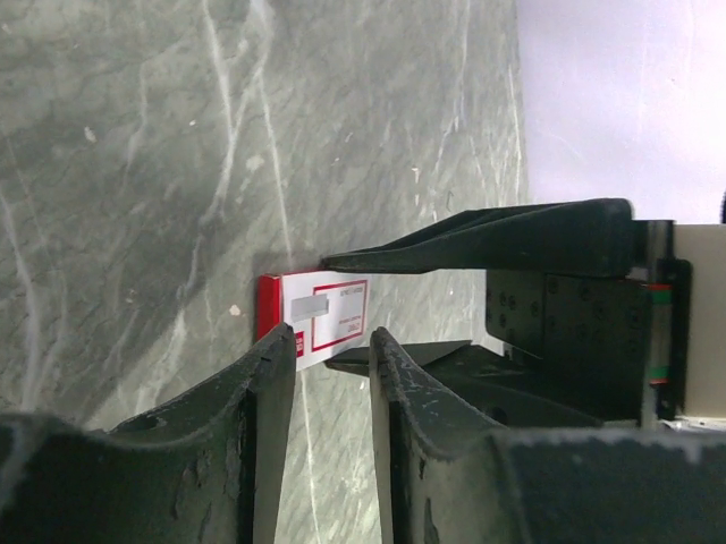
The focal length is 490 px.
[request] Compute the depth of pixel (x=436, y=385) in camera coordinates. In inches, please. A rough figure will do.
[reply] 4
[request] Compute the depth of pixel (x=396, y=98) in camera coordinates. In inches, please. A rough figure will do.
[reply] 11
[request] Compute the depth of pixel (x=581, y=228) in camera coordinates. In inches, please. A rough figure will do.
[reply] 6
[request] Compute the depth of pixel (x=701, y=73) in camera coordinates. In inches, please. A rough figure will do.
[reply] 19
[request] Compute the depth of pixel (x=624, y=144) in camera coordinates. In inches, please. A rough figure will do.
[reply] 22
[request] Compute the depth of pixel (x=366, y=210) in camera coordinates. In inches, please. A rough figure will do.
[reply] 10
